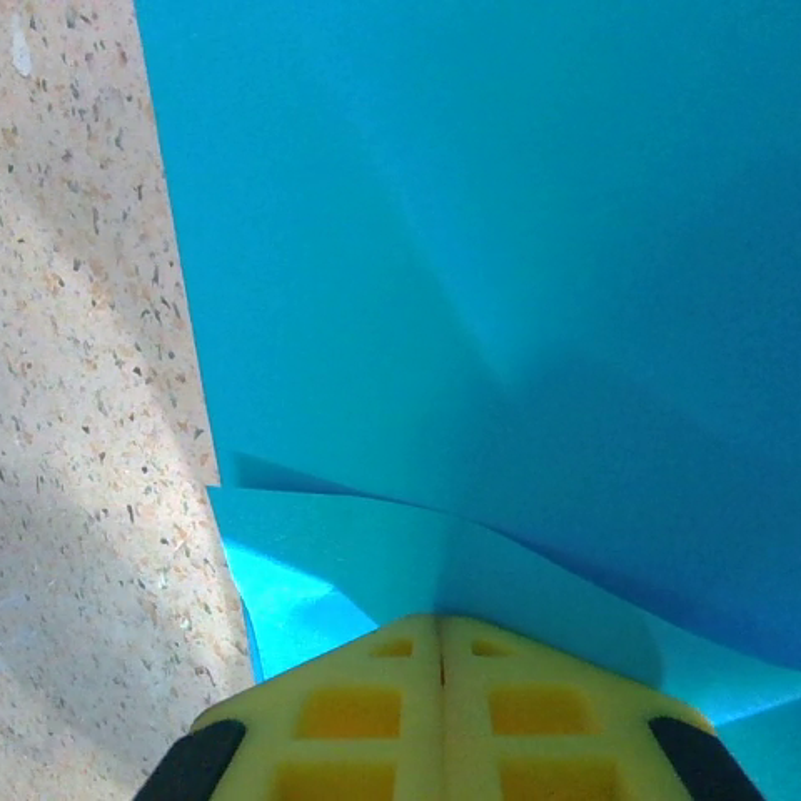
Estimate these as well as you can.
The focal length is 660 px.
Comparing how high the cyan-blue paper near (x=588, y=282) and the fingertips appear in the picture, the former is higher.
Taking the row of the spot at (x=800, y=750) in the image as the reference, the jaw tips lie above it.
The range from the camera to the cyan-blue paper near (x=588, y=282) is 7 centimetres.
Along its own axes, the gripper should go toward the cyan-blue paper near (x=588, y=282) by 1 centimetre right and 5 centimetres up.
